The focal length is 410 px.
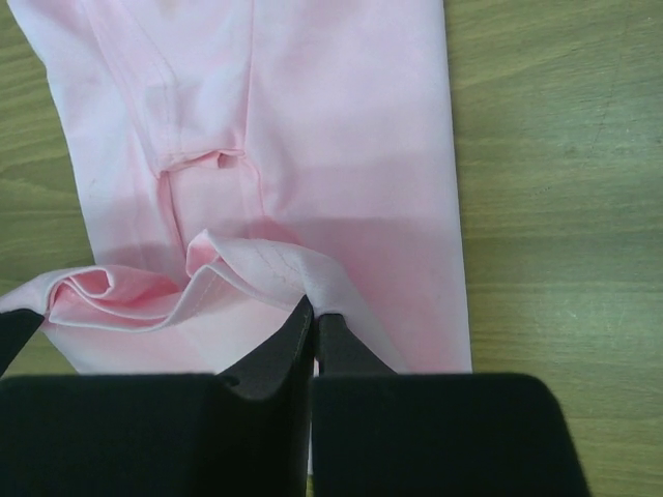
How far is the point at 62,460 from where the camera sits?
0.030m

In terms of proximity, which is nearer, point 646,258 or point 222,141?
point 646,258

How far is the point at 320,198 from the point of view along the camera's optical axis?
0.223 meters

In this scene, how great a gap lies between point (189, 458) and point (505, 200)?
0.192 metres

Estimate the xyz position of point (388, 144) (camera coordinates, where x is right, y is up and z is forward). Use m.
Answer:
(0.028, 0.054, 0.205)

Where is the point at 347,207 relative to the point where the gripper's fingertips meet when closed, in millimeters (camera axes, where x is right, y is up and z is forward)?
(13, 43, 70)

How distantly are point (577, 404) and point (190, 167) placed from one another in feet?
0.823

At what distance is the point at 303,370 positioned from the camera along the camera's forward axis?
0.267 feet

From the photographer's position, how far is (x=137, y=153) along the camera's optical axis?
0.836 feet

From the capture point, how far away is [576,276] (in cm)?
19.1

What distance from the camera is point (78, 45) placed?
245 mm

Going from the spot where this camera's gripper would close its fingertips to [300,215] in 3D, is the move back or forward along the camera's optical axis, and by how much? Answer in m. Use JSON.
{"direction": "forward", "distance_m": 0.080}

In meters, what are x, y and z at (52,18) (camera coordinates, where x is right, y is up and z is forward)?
(-0.169, 0.140, 0.242)

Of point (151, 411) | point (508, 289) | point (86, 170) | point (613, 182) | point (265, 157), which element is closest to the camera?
point (151, 411)

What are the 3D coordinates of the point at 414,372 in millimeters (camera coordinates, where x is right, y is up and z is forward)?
(44, -67, 224)

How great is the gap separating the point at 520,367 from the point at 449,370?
36 millimetres

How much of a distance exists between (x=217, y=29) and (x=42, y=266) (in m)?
0.231

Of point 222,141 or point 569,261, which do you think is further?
point 222,141

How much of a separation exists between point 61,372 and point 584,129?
1.323 ft

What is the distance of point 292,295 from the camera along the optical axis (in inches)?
6.25

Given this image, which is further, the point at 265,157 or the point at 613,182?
the point at 265,157

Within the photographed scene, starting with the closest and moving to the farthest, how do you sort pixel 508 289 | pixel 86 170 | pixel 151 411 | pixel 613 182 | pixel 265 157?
pixel 151 411, pixel 613 182, pixel 508 289, pixel 265 157, pixel 86 170

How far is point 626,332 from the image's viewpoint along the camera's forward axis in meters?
0.189

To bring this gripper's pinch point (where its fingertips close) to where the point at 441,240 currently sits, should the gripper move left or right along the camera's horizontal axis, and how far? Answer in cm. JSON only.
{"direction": "right", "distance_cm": 6.0}

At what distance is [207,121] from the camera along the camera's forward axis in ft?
0.730

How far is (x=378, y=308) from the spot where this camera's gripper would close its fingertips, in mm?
81

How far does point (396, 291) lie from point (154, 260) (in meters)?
0.159
